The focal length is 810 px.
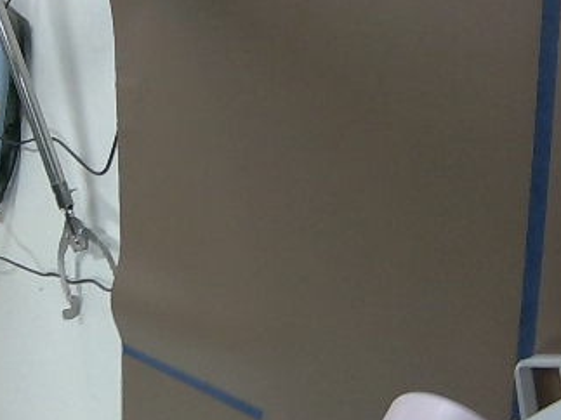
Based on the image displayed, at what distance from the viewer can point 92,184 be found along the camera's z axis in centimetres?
94.8

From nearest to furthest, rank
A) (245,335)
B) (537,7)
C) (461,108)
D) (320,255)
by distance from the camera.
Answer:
(537,7) < (461,108) < (320,255) < (245,335)

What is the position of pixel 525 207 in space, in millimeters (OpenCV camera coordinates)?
(131, -1, 436)

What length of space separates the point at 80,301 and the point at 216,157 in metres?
0.46

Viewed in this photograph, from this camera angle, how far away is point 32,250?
1.08 metres

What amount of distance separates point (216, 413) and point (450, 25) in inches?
14.51

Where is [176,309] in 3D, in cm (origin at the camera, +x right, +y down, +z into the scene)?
(-8.8, 8.4, 68.0)

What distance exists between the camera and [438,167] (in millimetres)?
472

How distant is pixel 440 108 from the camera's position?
466 millimetres

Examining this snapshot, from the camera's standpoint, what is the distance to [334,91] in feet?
1.71

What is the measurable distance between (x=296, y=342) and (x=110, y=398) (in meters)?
0.47

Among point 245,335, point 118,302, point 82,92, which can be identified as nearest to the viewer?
point 245,335

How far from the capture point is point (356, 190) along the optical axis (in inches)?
20.47

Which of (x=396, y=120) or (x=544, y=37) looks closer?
(x=544, y=37)

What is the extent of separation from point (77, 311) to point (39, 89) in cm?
28.6

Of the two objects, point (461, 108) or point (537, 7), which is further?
point (461, 108)

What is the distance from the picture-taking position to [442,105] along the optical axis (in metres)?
0.47

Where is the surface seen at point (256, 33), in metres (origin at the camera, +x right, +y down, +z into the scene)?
(-0.017, -0.124, 0.568)

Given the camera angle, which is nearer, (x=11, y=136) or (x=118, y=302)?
(x=118, y=302)

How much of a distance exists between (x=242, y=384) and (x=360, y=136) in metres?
0.23

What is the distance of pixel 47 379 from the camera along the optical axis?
42.97 inches

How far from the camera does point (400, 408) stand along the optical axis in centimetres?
37.9

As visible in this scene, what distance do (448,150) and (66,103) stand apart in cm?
62.4
